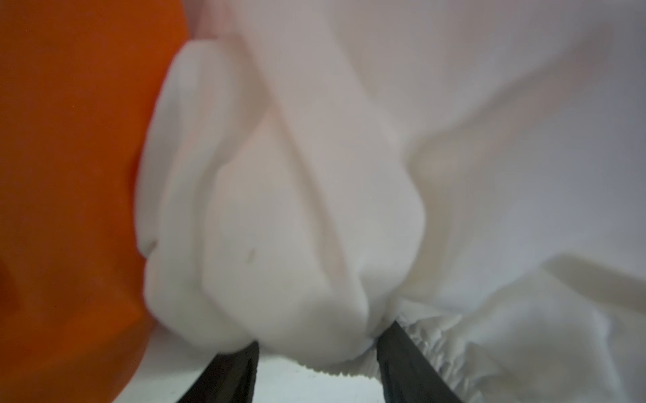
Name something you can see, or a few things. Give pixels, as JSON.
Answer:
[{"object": "loose roll", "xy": [279, 227]}]

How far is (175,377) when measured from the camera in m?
0.10

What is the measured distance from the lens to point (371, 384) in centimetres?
11.3

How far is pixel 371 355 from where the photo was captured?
0.09 m

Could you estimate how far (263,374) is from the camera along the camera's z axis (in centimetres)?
10.4

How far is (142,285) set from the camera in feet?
0.27

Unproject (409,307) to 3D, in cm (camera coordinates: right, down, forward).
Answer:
(3.4, 3.9, 8.6)

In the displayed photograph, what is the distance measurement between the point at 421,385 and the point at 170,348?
9.9cm

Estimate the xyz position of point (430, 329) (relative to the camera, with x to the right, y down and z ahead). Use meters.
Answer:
(0.045, 0.050, 0.093)

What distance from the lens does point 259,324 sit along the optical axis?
0.08 meters

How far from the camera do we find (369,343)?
0.268 ft

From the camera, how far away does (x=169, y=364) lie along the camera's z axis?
0.10 metres
